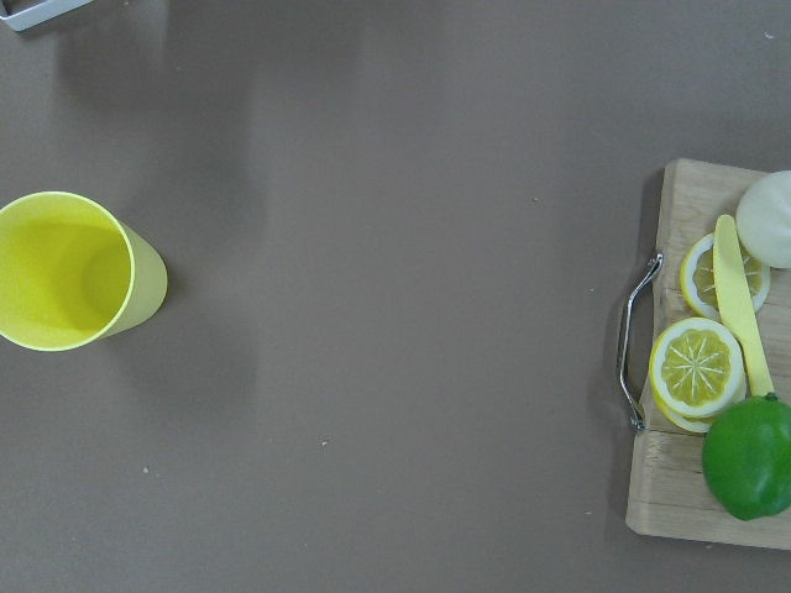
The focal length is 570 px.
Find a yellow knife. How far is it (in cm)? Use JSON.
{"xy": [734, 302], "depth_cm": 35.2}
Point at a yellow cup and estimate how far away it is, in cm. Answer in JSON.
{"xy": [80, 277], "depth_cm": 34.1}
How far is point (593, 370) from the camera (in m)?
0.370
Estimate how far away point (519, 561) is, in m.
0.362
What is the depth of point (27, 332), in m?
0.276
